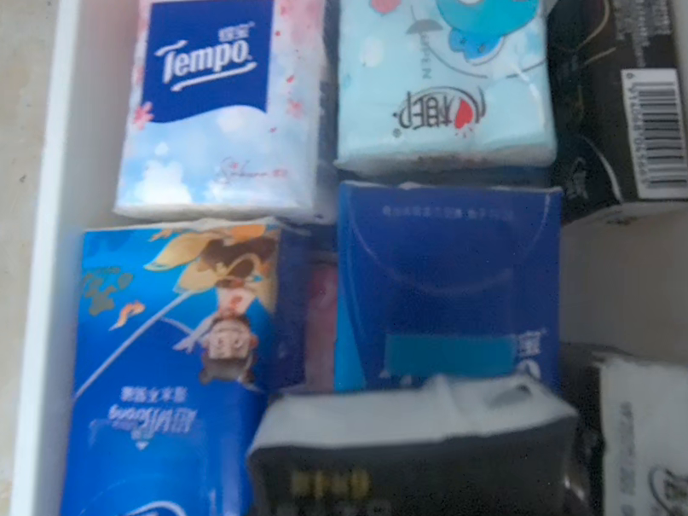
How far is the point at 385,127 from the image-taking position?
0.130 m

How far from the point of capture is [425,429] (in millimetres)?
71

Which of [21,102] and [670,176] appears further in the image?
[21,102]

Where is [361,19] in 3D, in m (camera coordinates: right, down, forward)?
(0.005, -0.054, 0.133)

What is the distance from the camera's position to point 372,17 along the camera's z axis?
0.132 m

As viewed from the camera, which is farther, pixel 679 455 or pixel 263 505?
pixel 679 455

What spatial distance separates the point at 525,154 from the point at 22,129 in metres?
0.186

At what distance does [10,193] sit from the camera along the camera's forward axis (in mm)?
218

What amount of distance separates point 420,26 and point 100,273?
0.302 ft

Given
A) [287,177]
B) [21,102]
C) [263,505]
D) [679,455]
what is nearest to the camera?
[263,505]

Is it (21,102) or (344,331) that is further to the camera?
(21,102)

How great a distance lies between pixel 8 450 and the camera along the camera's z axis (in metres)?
0.211

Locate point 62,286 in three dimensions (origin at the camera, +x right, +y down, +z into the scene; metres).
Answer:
(-0.065, 0.005, 0.141)

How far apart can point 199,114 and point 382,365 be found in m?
0.070

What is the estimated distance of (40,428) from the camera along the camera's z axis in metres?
0.139

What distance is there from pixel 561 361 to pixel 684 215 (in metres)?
0.049

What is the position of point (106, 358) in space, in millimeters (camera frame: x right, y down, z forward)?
(-53, 20, 137)

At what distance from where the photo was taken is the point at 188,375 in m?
0.132

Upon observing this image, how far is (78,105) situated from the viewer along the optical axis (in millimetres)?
143

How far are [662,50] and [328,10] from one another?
0.085m

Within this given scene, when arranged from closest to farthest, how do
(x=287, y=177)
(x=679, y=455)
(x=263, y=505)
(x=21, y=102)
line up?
(x=263, y=505) → (x=679, y=455) → (x=287, y=177) → (x=21, y=102)

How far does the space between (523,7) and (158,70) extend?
0.088 meters

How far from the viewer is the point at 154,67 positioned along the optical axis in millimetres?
142
